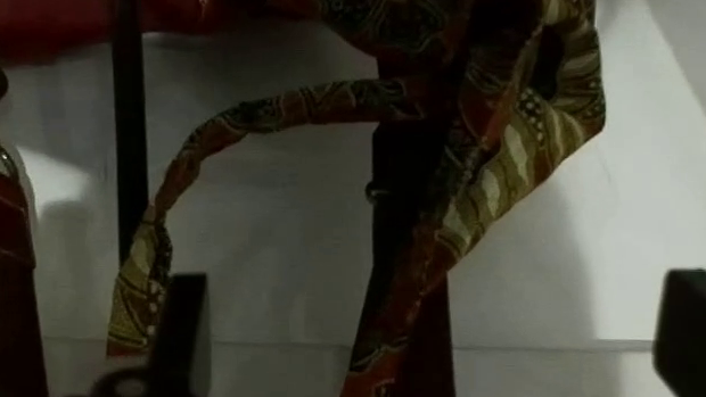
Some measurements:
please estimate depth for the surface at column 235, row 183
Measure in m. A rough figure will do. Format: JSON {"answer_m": 0.38}
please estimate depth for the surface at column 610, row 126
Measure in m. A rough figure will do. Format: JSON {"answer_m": 0.51}
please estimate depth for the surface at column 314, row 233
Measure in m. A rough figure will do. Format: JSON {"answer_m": 0.38}
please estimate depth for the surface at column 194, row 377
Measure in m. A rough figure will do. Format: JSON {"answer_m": 0.13}
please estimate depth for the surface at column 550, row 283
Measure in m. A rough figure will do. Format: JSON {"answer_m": 0.41}
